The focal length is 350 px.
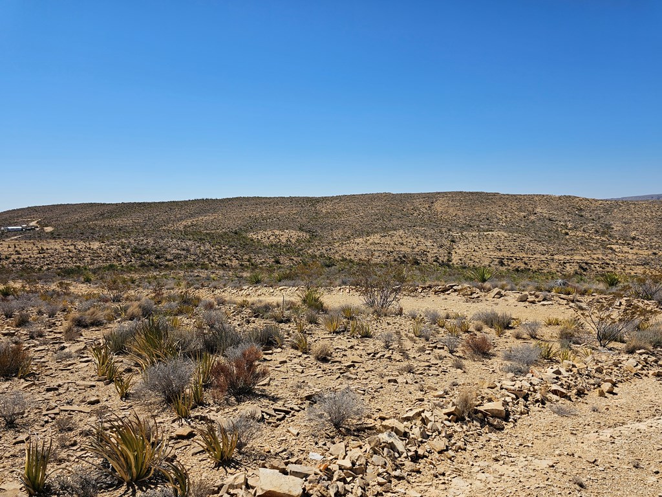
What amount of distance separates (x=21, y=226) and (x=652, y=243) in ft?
311

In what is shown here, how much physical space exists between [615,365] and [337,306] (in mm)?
8653

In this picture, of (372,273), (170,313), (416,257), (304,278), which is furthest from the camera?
(416,257)

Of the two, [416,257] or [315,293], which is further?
[416,257]

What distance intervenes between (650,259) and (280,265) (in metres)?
35.4

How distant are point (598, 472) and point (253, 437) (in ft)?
12.8

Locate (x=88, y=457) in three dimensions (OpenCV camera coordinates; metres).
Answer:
(-2.74, 2.35, 4.00)

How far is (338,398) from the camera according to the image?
16.1 feet

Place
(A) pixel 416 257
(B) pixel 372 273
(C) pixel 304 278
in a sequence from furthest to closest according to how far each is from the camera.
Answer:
(A) pixel 416 257 → (C) pixel 304 278 → (B) pixel 372 273

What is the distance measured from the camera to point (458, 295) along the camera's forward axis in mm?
15258

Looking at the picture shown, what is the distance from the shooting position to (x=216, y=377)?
18.7 feet

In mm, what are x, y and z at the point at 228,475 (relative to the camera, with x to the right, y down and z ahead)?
(-1072, 2377, 3711)

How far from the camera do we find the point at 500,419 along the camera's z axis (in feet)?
16.6

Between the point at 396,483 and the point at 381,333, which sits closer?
the point at 396,483

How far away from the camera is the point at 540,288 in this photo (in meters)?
16.2

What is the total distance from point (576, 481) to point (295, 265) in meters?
31.0

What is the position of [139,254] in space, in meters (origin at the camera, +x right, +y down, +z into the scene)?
(-19.17, 0.62, 35.59)

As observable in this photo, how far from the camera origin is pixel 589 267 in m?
32.0

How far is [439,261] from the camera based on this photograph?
35.7 metres

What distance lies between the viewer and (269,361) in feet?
24.2

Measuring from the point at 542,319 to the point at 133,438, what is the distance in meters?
11.7

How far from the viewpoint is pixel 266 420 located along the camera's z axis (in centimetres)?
495

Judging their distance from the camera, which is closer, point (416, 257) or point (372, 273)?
point (372, 273)
